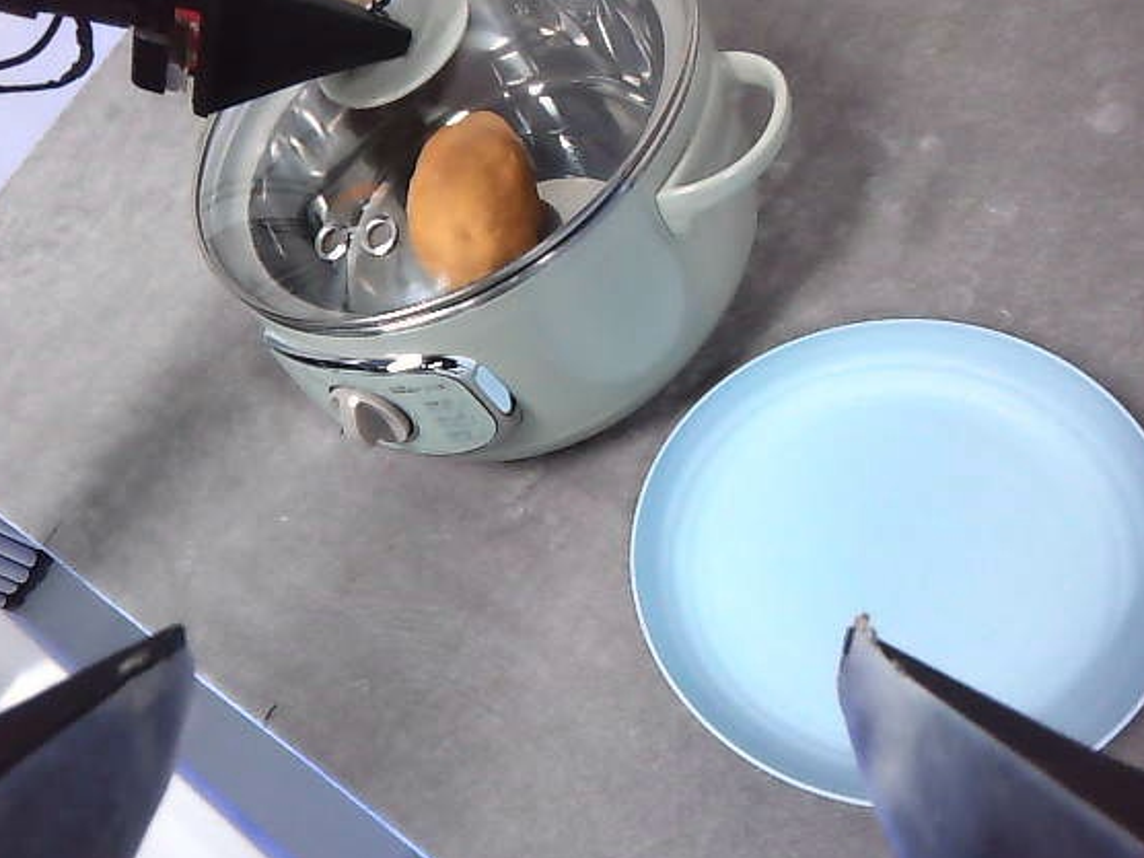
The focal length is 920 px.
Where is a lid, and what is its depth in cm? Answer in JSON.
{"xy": [579, 62], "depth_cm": 44.9}
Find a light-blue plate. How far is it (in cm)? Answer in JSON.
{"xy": [931, 476], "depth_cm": 38.6}
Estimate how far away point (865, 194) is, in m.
0.462
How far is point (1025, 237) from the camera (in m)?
0.419
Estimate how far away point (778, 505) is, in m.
0.406
